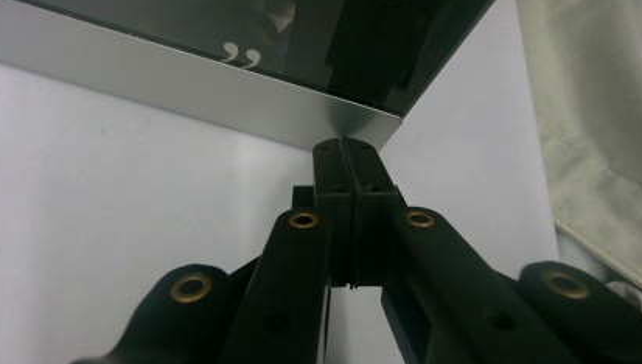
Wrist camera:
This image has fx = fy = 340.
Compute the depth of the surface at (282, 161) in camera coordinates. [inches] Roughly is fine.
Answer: approximately 4 inches
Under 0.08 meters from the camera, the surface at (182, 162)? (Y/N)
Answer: N
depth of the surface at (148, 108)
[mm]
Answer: approximately 109 millimeters
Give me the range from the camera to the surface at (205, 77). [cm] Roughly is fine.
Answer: approximately 9 centimeters
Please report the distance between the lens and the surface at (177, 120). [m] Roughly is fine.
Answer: approximately 0.11 meters
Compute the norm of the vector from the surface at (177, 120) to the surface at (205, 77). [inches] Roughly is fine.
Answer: approximately 1 inch
